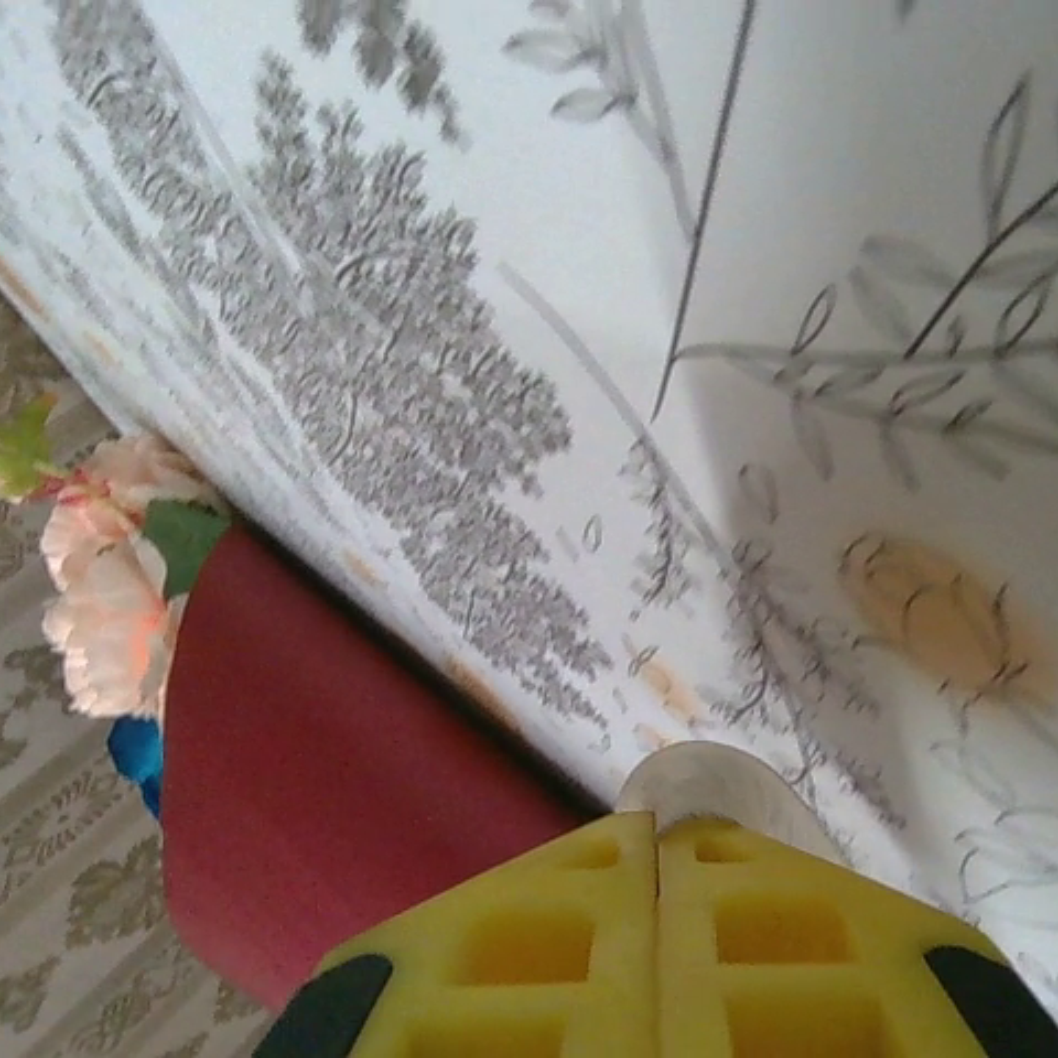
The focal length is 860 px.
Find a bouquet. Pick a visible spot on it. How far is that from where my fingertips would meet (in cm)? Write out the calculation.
Where the fingertips would meet: pixel (656, 856), depth ~ 9.3 cm
Bouquet: pixel (137, 519), depth ~ 30.3 cm
Ahead = object depth - fingertip depth = 30.3 - 9.3 = 21.0 cm
Right of the fingertips ~ -18.2 cm
Down from the fingertips ~ -3.9 cm
Straight-line distance = sqrt(ahead**2 + right**2 + down**2) = sqrt(21.0**2 + (-18.2)**2 + (-3.9)**2) = 28.1 cm
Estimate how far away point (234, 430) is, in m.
0.229
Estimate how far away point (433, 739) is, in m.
0.251
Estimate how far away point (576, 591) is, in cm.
13.9
